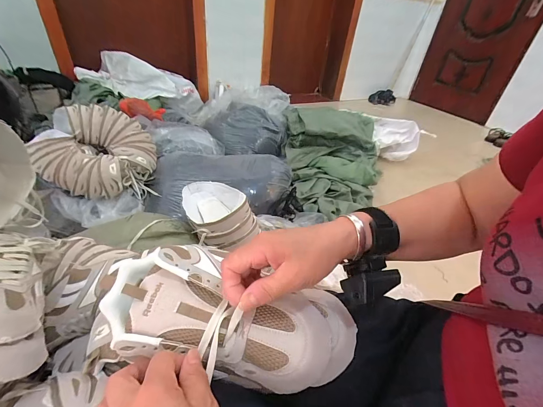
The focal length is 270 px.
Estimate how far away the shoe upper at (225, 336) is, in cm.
28.9
